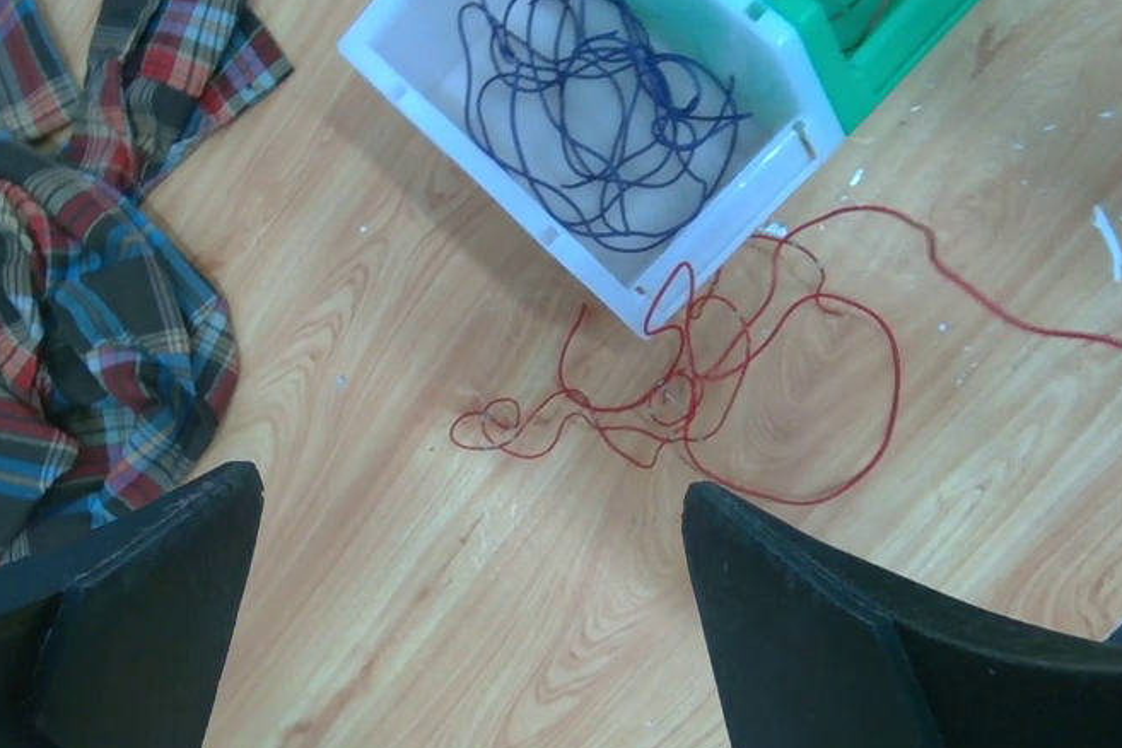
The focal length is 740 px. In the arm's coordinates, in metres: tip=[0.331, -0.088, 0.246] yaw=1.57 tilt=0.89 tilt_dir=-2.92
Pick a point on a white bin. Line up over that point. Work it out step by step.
White bin: pixel (707, 23)
Spot straight below the gripper: (593, 432)
Offset right in the image ≈ 0.050 m
Offset up in the image ≈ 0.170 m
Image right, in the arm's axes = (cos(yaw), sin(yaw)) = (cos(1.57), sin(1.57)) = (0.001, 1.000)
Image up, in the arm's axes = (-sin(yaw), cos(yaw)) = (-1.000, 0.001)
Move = offset right · image right + offset up · image up = 0.050 · (0.001, 1.000) + 0.170 · (-1.000, 0.001) = (-0.170, 0.050) m
Target = tip + move = (0.331, -0.088) + (-0.170, 0.050) = (0.161, -0.038) m
Distance to move = √((-0.170)² + 0.050²) = 0.177 m
Lined up before the move (within 0.02 m)? 0.177 ≥ 0.02, so no
